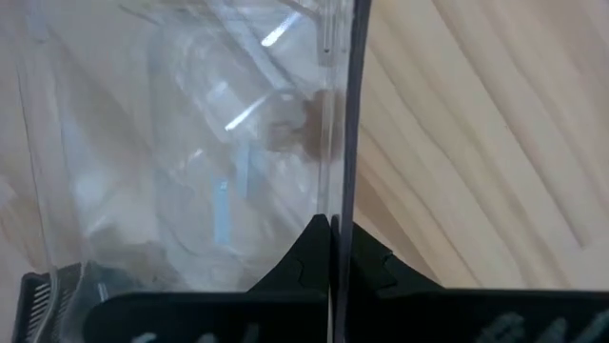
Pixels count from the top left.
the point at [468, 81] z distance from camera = 241 millimetres.
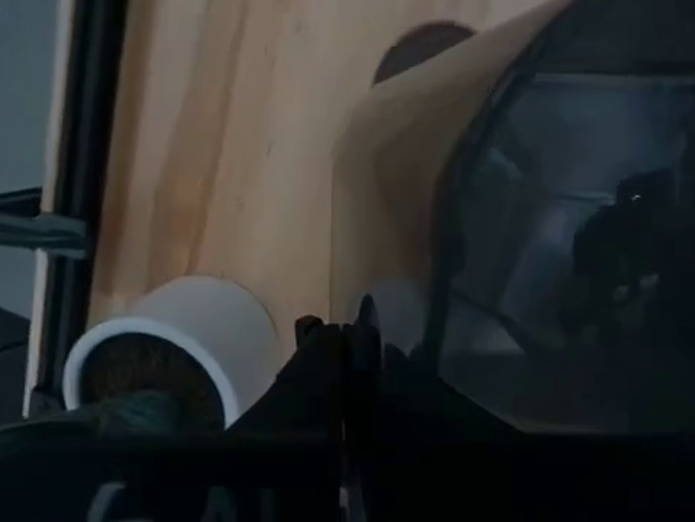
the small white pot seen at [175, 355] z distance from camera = 222 millimetres.
